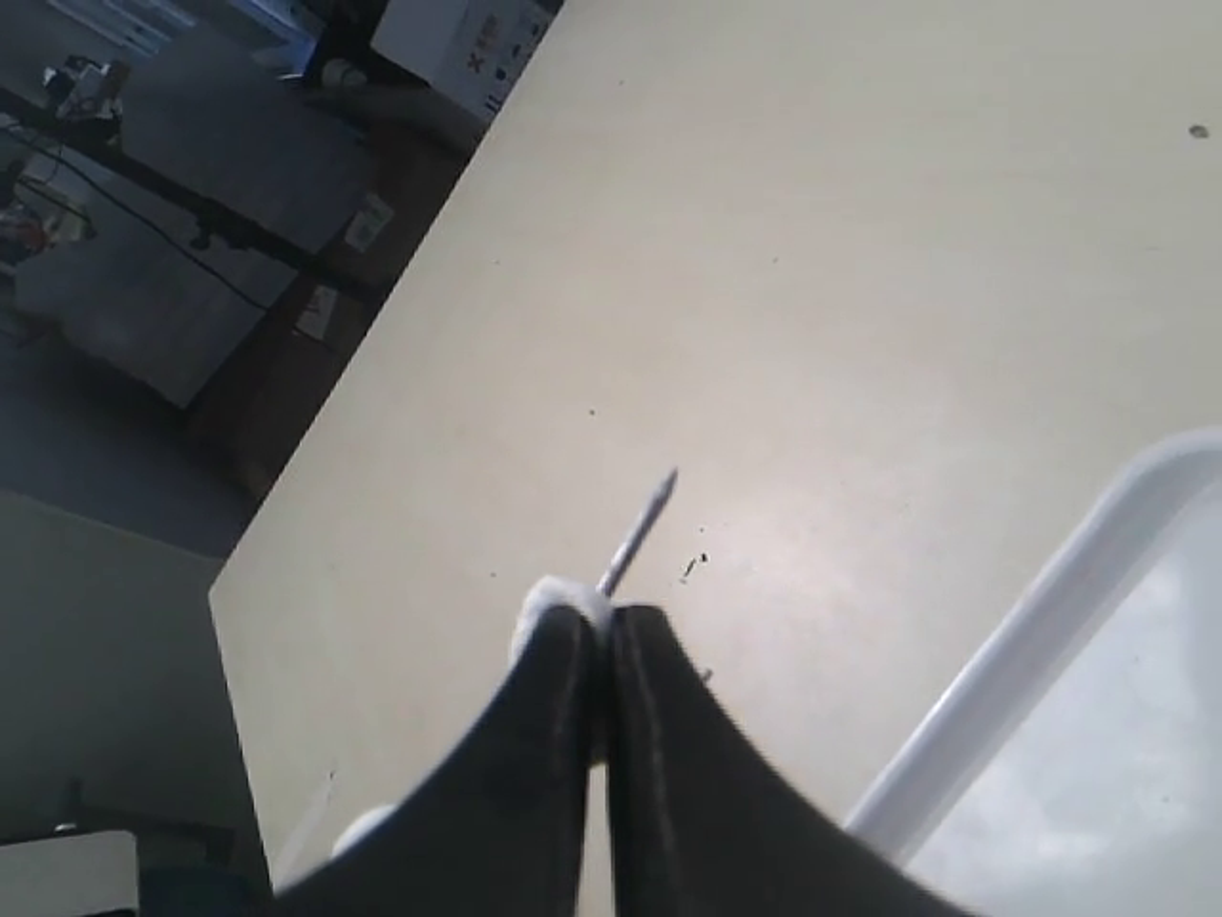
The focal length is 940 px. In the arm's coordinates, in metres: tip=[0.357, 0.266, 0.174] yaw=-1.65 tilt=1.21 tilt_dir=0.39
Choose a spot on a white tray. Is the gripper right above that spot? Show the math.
White tray: pixel (1054, 791)
Going straight down, the gripper lands at: (1208, 876)
Error right in the picture ≈ -0.032 m
Error up in the picture ≈ 0.026 m
Picture right, in the arm's axes = (cos(yaw), sin(yaw)) = (cos(-1.65), sin(-1.65)) = (-0.079, -0.997)
Picture up, in the arm's axes = (-sin(yaw), cos(yaw)) = (0.997, -0.079)
Move = error right * picture right + error up * picture up = -0.032 * (-0.079, -0.997) + 0.026 * (0.997, -0.079) = (0.028, 0.030) m
Goal = tip + move = (0.357, 0.266) + (0.028, 0.030) = (0.385, 0.296) m
Distance to move = sqrt(0.028^2 + 0.030^2) = 0.041 m
Lined up (within 0.02 m)? 0.041 >= 0.02, so no
